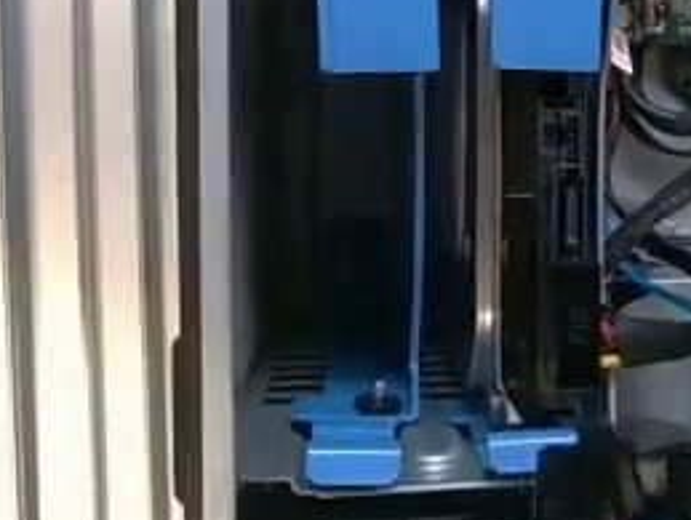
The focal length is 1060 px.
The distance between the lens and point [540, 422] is 19.6cm.
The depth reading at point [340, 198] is 33.0cm.
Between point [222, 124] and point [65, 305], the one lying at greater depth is point [65, 305].
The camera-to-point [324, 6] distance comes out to 18.1cm.
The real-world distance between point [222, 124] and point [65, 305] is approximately 19.3cm.
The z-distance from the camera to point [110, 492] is 35.9cm.
